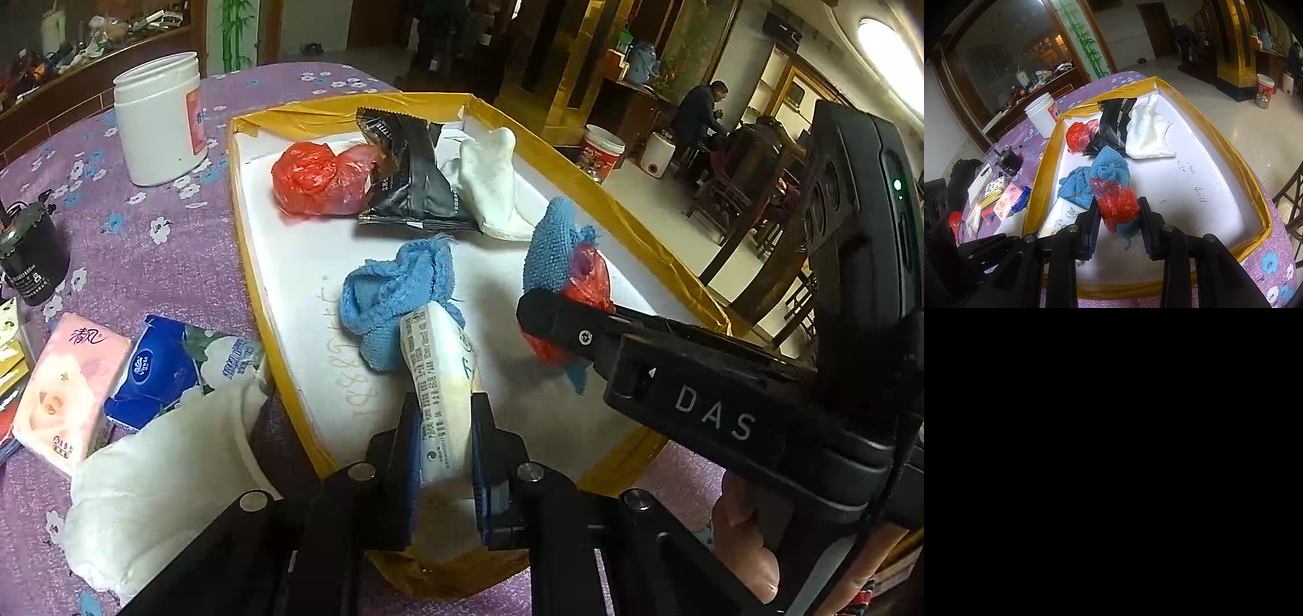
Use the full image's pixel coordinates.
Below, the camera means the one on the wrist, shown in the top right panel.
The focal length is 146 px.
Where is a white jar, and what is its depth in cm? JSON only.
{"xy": [1043, 116], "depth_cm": 31.9}
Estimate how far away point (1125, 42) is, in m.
3.102
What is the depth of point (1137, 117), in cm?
19.0
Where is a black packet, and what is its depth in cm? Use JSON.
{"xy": [1116, 123], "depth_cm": 20.3}
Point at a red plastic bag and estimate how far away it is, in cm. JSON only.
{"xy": [1118, 204], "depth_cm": 9.5}
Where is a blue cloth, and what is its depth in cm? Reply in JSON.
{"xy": [1128, 228], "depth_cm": 9.9}
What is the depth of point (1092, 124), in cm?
22.5
